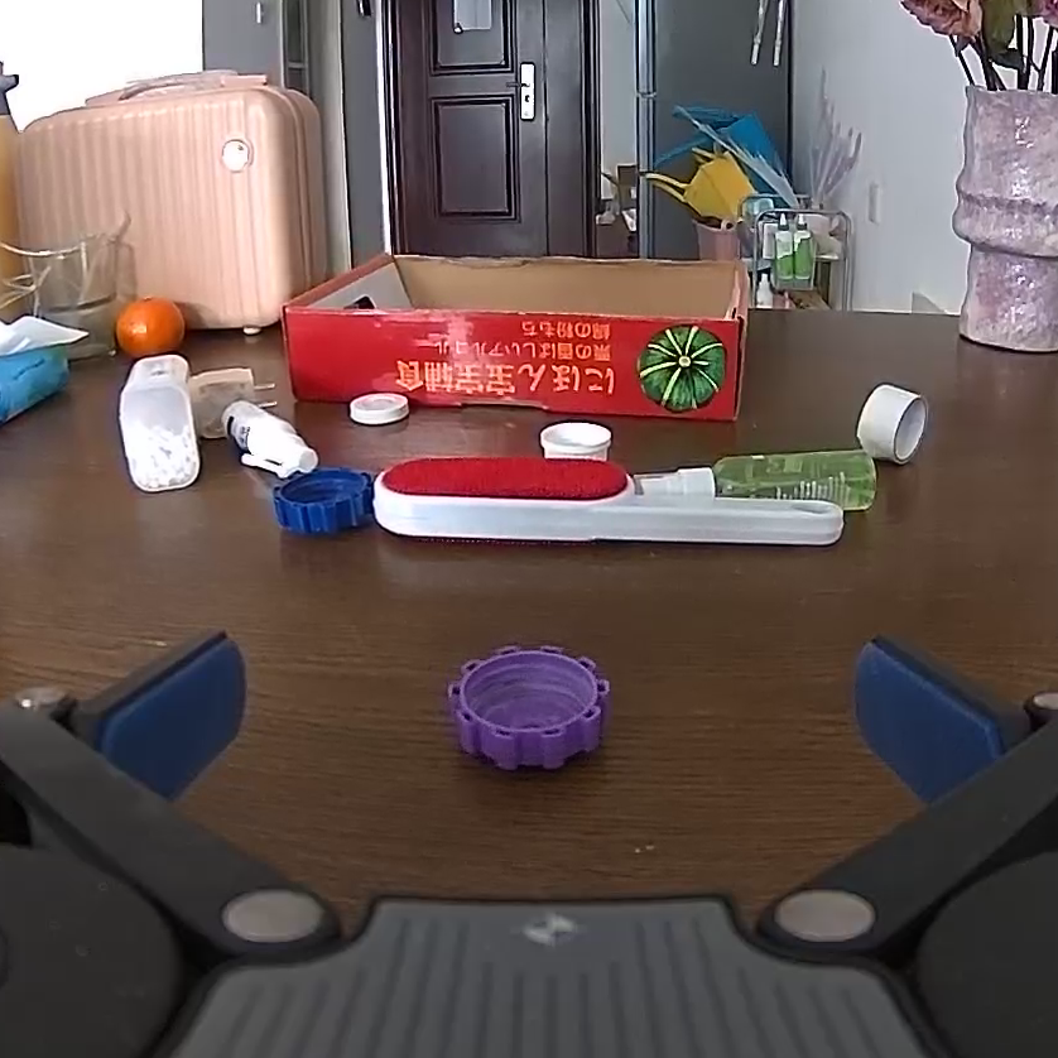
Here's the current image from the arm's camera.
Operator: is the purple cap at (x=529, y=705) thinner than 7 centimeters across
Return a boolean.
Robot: true
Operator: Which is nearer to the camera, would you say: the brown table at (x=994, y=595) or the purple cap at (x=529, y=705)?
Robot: purple cap
